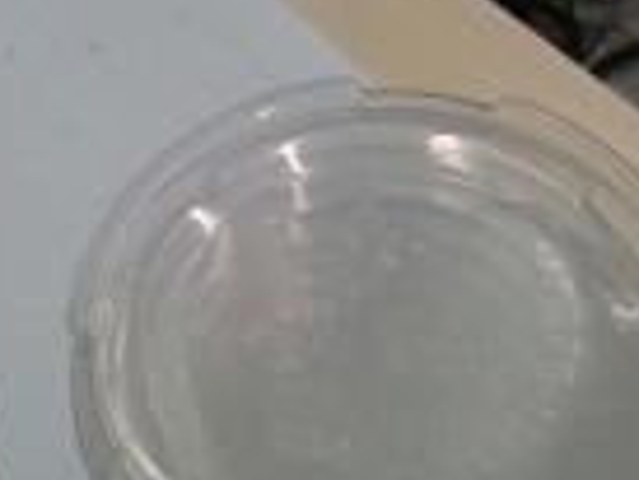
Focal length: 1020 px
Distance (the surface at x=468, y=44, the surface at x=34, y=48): 0.160 m.
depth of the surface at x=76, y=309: 0.294 m.
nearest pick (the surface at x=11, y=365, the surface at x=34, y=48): The surface at x=11, y=365.
